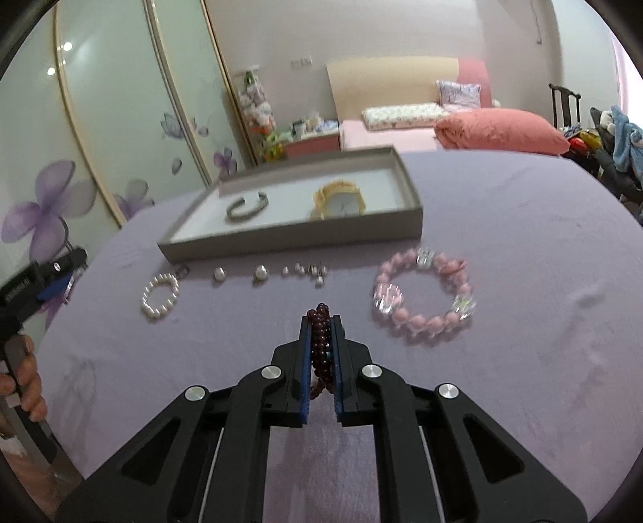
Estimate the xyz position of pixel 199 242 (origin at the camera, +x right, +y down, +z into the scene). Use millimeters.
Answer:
(-143, -22, 267)

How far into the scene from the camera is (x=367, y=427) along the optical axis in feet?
0.39

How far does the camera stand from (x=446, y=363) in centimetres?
13.7

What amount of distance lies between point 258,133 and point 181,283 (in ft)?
6.88

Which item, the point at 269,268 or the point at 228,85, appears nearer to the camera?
the point at 269,268

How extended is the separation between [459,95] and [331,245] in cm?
219.4

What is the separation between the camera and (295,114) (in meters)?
1.97

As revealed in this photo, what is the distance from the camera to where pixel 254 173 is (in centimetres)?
42.0

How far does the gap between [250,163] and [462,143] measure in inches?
73.88

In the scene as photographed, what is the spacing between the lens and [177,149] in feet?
4.01

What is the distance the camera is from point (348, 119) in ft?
6.26

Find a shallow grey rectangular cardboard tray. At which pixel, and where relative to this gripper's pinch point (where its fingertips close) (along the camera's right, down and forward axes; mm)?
(281, 237), offset (-41, -60, 120)

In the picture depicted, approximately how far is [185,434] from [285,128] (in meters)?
2.40

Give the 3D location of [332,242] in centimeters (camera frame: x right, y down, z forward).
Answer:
(1.1, -1.8, 24.6)

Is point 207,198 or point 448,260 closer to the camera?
point 448,260

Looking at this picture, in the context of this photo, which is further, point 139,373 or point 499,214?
point 499,214

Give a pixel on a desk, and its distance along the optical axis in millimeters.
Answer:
(502, 209), 235 millimeters

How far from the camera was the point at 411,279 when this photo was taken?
197 mm

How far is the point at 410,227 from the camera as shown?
22.3 cm
